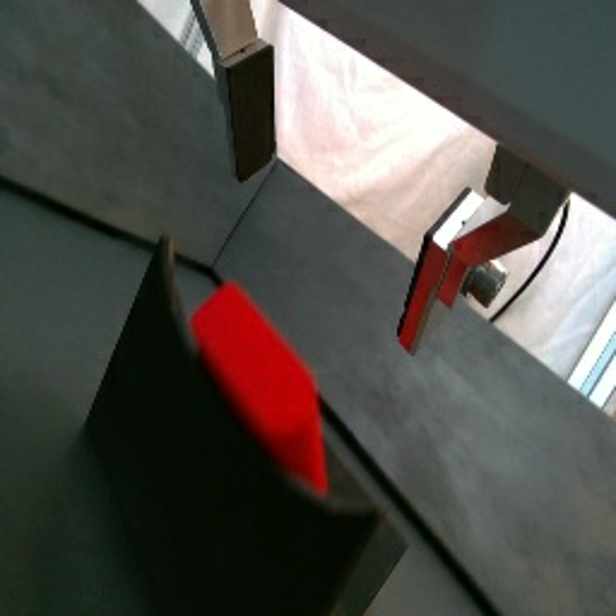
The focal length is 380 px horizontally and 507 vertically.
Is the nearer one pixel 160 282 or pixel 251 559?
pixel 251 559

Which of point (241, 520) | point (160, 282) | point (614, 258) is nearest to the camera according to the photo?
point (241, 520)

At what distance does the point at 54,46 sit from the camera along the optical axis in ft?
1.073

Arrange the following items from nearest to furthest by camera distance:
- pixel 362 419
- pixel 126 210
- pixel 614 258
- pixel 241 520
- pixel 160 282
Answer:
pixel 241 520 < pixel 160 282 < pixel 362 419 < pixel 126 210 < pixel 614 258

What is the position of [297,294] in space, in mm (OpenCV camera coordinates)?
(-4, -14, 435)

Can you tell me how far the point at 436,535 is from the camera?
0.963 ft

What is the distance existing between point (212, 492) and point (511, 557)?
26.5 centimetres

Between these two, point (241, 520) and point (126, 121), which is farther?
point (126, 121)

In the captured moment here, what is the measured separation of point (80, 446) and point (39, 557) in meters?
0.045

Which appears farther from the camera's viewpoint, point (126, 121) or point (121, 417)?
point (126, 121)

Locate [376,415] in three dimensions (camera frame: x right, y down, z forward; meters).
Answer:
(0.070, 0.073, 0.350)

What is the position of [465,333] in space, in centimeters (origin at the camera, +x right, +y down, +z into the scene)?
(17.8, 1.8, 40.6)

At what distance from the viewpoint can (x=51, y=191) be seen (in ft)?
1.023

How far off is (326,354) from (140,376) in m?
0.252

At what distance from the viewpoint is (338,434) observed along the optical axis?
35.1 centimetres

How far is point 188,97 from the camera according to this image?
18.00 inches

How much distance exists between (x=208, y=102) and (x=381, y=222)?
28.0 cm

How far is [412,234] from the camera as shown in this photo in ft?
1.840

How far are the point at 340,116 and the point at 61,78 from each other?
0.453m

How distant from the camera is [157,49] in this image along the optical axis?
42.4 cm

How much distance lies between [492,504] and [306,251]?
0.943 ft

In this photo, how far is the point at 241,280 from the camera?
44.9 cm

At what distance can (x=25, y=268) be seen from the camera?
231 millimetres
